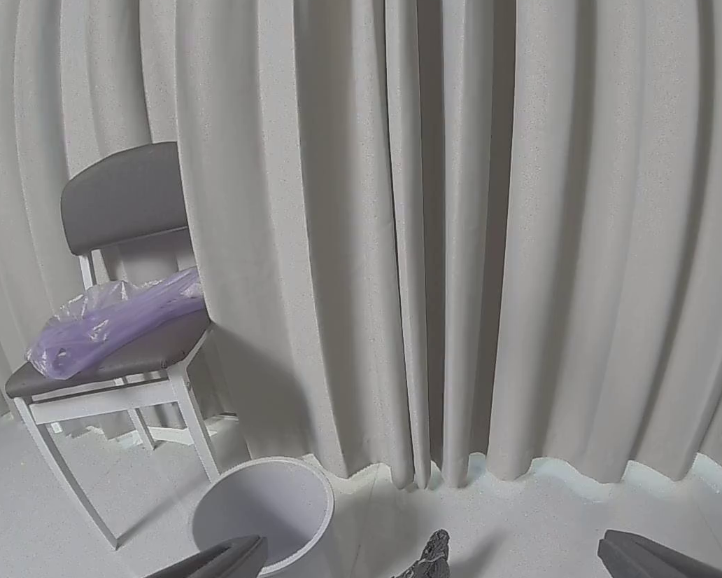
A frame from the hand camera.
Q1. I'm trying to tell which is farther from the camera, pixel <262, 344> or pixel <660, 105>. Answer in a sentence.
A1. I'd go with pixel <262, 344>.

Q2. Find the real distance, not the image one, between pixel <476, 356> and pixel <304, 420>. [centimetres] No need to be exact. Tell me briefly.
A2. Approximately 45 cm.

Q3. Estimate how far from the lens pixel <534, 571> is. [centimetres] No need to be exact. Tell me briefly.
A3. Around 49 cm.

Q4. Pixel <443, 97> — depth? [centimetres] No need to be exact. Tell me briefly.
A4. Approximately 55 cm.

